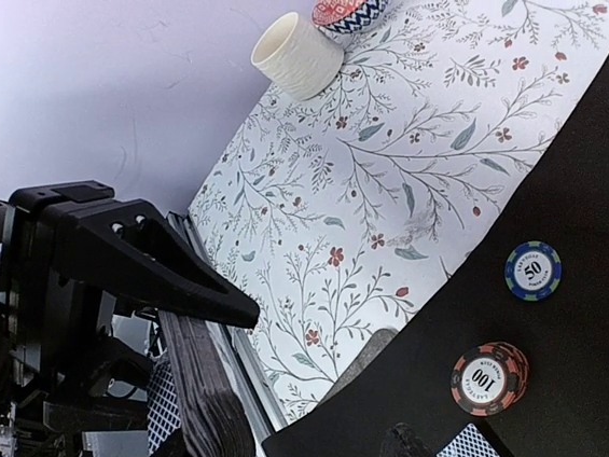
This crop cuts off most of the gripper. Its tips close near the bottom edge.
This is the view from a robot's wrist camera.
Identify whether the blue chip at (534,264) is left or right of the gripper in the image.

Right.

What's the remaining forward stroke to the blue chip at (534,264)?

4.6 inches.

